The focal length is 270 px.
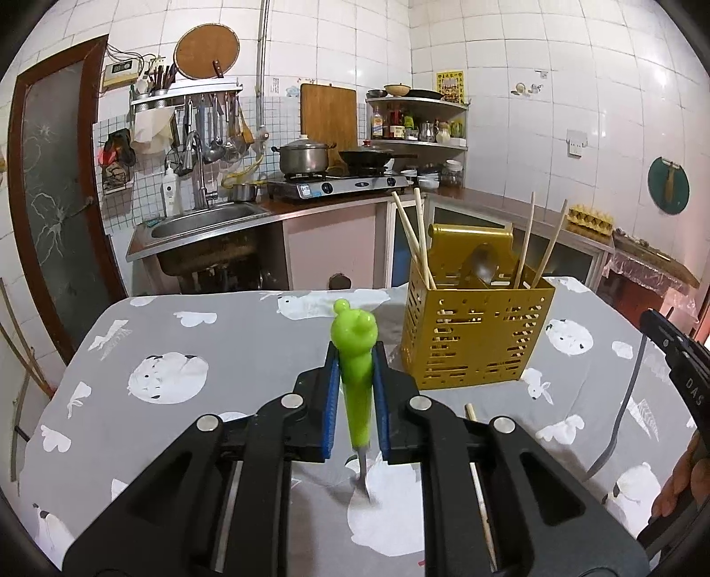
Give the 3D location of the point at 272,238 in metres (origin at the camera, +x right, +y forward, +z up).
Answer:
(-0.347, 1.114, 0.188)

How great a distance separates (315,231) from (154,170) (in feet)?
2.994

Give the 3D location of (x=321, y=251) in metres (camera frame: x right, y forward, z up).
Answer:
(-0.156, 1.250, 0.143)

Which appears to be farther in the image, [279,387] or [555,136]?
[555,136]

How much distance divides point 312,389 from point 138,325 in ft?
1.418

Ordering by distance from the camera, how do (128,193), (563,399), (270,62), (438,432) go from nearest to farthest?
(438,432)
(563,399)
(128,193)
(270,62)

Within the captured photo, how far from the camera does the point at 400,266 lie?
1.631m

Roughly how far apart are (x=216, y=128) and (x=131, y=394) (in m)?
1.346

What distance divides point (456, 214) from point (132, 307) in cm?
149.4

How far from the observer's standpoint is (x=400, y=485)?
0.185m

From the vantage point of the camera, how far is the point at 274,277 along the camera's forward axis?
4.088ft

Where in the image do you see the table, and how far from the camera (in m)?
(200, 337), 0.345 m

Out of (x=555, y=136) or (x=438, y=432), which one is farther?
(x=555, y=136)

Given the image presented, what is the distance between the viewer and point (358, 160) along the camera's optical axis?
4.601ft

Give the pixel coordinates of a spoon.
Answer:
[482, 262]

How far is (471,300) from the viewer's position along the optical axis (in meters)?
0.234

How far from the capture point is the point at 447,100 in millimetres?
1692

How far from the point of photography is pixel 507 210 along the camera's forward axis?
1210 millimetres

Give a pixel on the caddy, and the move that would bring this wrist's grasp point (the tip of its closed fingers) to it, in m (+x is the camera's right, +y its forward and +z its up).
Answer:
(477,331), offset (0.121, 0.119, -0.013)

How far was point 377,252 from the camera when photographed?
1511 millimetres
